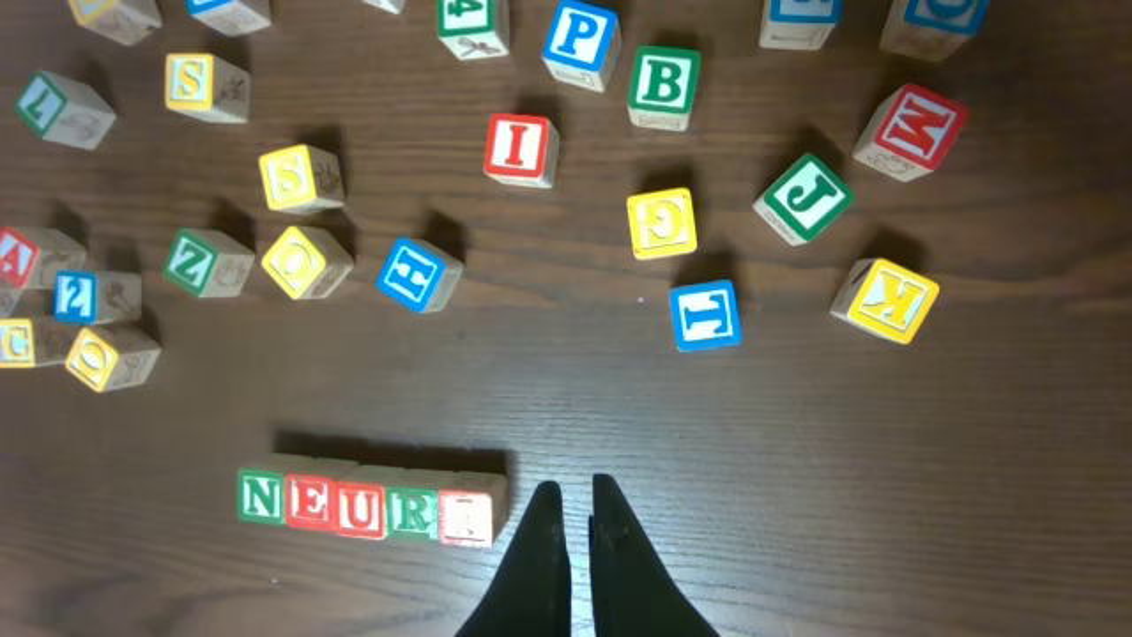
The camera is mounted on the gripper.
> Please report the distance between the lens and the green-edged cube @ <807, 197>.
26.1 centimeters
> Is the breadth of the yellow-faced cube @ <662, 214> smaller than 2 centimeters? True or false?
False
> how far away is the green-edged cube @ <807, 197> from the yellow-faced cube @ <662, 214>
6.6 centimeters
